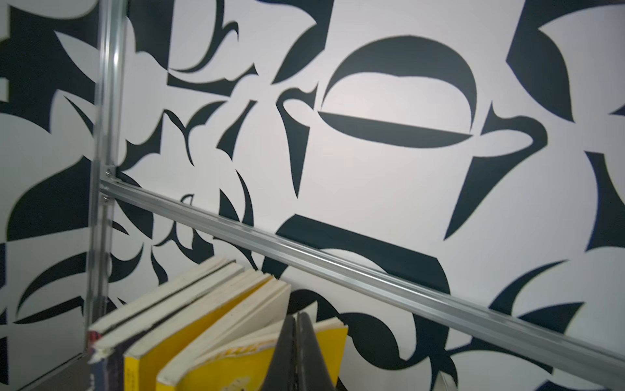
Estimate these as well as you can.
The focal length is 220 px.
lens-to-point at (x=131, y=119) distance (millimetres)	500
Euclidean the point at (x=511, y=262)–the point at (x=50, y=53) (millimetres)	830
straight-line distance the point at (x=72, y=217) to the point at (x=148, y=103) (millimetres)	302
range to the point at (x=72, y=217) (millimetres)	498
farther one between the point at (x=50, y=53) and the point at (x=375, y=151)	point at (x=50, y=53)
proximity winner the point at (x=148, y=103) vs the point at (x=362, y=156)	point at (x=362, y=156)
